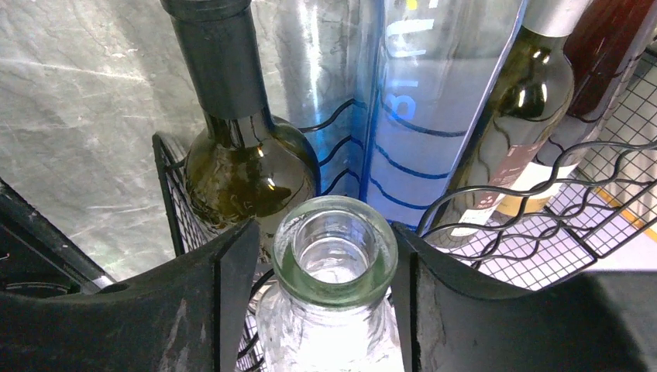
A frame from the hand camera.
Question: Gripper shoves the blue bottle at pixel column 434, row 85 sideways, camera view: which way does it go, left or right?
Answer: right

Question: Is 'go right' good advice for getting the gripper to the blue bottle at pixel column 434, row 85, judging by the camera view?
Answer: yes

